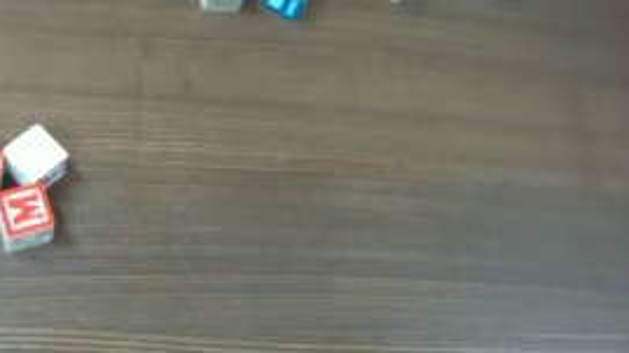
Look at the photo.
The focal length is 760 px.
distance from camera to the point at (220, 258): 50.9 centimeters
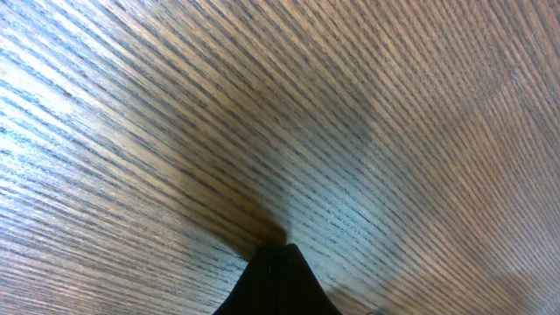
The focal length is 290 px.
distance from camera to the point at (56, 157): 6.7 centimeters
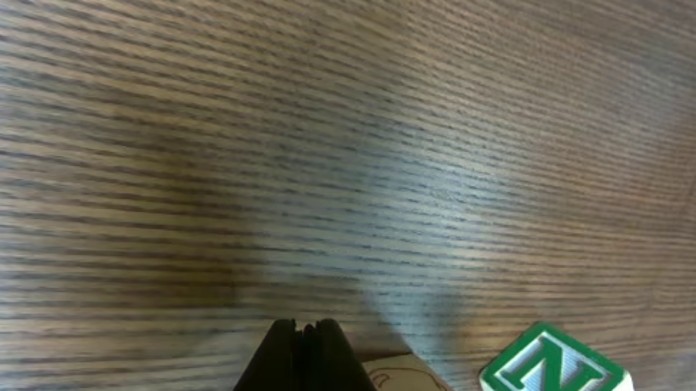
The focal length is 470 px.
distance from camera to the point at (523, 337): 15.5 centimeters
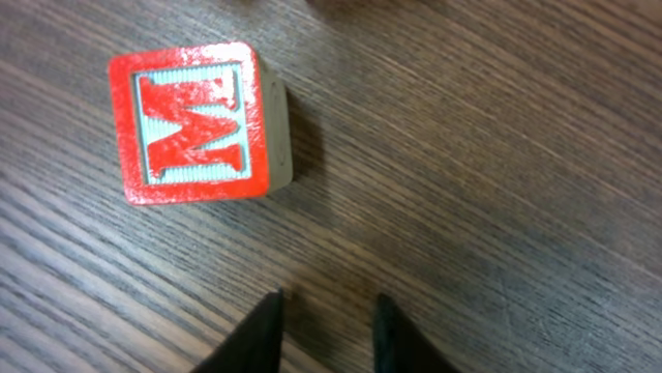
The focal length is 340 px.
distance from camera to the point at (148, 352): 10.3 centimeters
